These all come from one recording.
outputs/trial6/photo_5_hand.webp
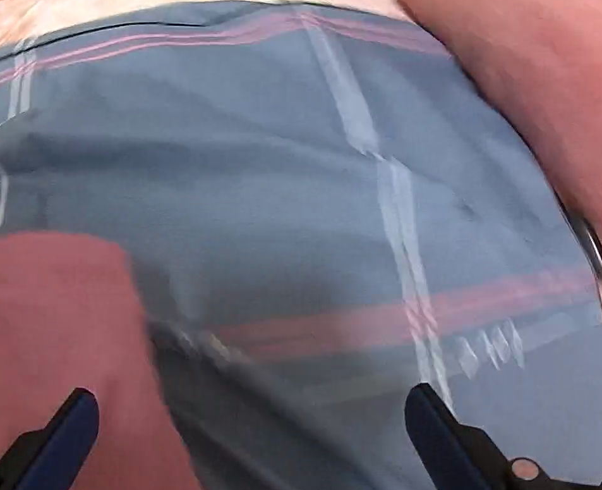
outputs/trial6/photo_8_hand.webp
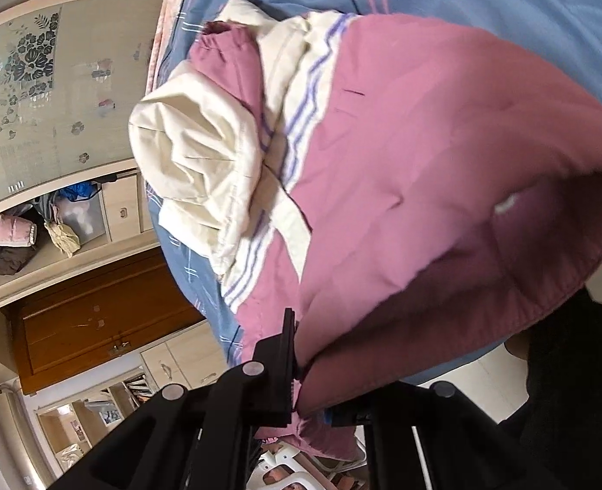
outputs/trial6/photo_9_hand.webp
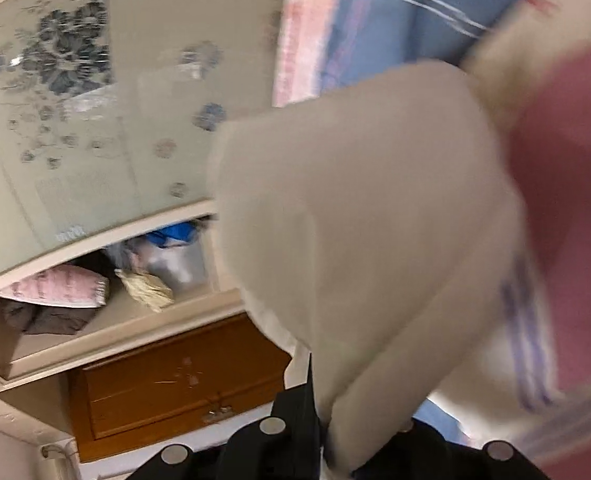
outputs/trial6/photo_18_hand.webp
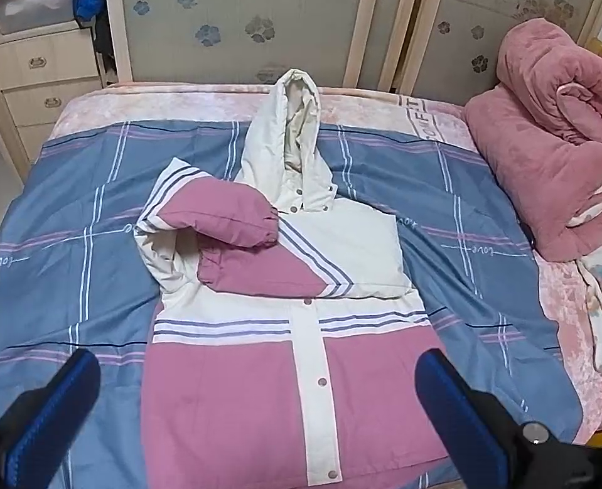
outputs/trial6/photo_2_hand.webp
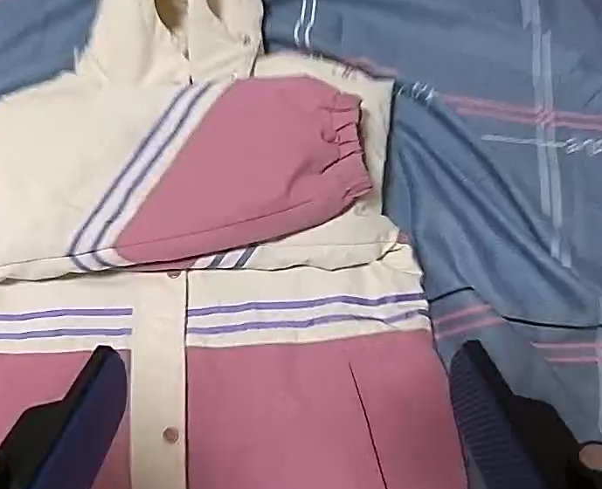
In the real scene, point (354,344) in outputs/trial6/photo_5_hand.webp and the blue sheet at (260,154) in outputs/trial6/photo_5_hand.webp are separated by 15 cm, point to point.
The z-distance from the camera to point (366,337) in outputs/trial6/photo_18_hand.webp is 70 cm.
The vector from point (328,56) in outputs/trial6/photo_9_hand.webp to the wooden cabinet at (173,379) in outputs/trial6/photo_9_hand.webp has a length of 204 cm.
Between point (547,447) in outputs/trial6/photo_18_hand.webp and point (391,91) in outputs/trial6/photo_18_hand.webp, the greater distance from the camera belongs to point (391,91) in outputs/trial6/photo_18_hand.webp.
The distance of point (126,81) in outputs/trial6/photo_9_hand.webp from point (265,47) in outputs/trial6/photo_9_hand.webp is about 34 cm.
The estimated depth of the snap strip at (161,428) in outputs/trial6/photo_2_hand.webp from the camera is 47 cm.
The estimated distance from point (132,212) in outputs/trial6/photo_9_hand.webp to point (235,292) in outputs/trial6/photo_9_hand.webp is 68 cm.
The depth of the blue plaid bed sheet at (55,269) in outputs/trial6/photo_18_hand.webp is 68 cm.
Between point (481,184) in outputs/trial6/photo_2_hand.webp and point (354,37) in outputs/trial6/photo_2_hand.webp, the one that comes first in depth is point (481,184) in outputs/trial6/photo_2_hand.webp.
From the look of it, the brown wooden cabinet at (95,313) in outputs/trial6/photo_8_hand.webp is 168 cm from the camera.
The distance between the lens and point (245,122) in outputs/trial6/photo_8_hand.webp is 27 cm.
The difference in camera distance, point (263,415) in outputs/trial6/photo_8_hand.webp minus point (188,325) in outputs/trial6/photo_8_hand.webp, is -190 cm.
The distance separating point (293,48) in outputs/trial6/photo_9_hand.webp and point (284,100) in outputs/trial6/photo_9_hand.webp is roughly 15 cm.
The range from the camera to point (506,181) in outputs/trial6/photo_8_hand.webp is 6 cm.
